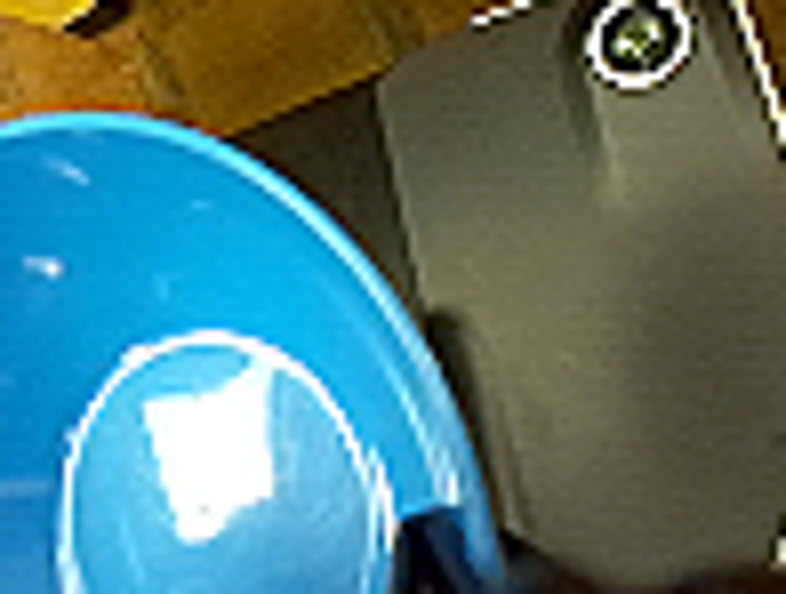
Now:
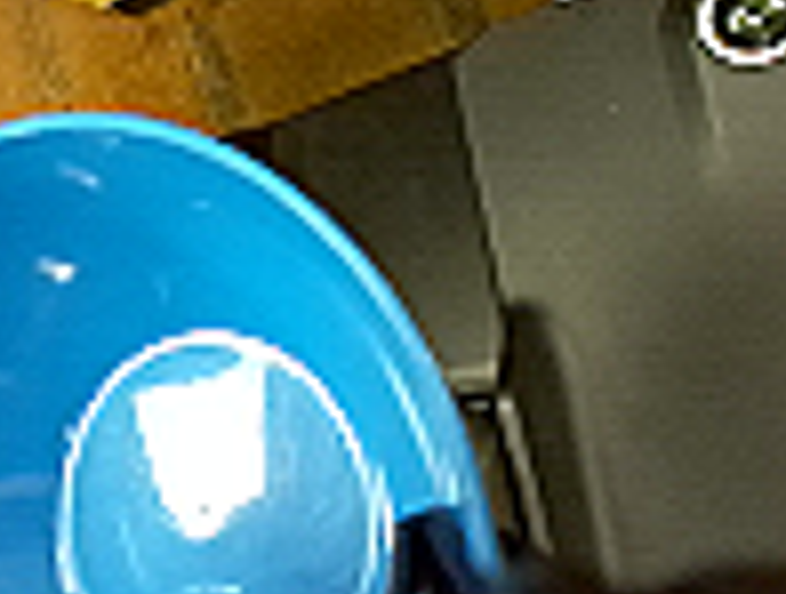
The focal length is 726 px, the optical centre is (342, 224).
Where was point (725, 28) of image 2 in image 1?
[612, 53]
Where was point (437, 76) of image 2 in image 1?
[361, 98]
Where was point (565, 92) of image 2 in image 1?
[474, 114]
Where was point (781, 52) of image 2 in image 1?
[660, 76]
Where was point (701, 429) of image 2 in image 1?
[599, 426]
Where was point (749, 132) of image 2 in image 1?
[636, 151]
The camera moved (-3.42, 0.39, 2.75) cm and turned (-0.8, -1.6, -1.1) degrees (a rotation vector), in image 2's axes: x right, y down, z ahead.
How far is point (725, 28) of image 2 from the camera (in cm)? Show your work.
Match in image 1: (612, 53)
Lens distortion: small
With the camera's turn undone = (612, 53) rotated by (0.8, 1.6, 1.1) degrees = (640, 46)
Disparity in x = 640 - 725 = -85 px
Pixels from centre = 640 - 342 = 298 px
Depth = (focal length * move right - pixels from centre * move ahead) / disparity = (726 * (-3.42) - 298 * 2.75) / (-85) = (-2482.92 - 819.5) / (-85) = -3302.42 / (-85) = 38.9 cm
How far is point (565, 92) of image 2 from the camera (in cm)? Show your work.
Match in image 1: (474, 114)
Lens distortion: small
With the camera's turn undone = (474, 114) rotated by (0.8, 1.6, 1.1) degrees = (498, 106)
Disparity in x = 498 - 565 = -67 px
Pixels from centre = 498 - 342 = 156 px
Depth = (focal length * move right - pixels from centre * move ahead) / disparity = (726 * (-3.42) - 156 * 2.75) / (-67) = (-2482.92 - 429) / (-67) = -2911.92 / (-67) = 43.5 cm
